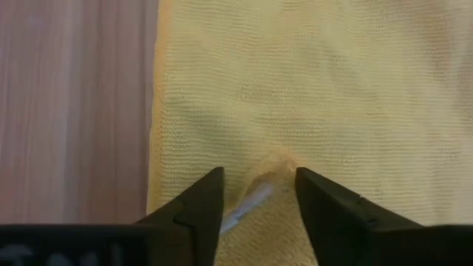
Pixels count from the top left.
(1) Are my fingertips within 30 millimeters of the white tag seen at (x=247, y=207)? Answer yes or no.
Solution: Yes.
